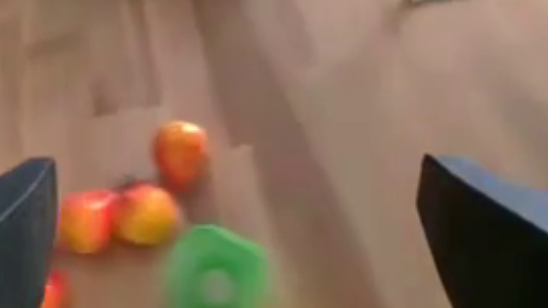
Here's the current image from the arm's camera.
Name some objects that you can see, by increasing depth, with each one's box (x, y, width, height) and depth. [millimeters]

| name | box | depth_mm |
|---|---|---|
| red and yellow fruit | [59, 190, 59, 65] | 335 |
| red and yellow fruit | [116, 184, 67, 63] | 336 |
| red and yellow fruit | [153, 120, 55, 72] | 356 |

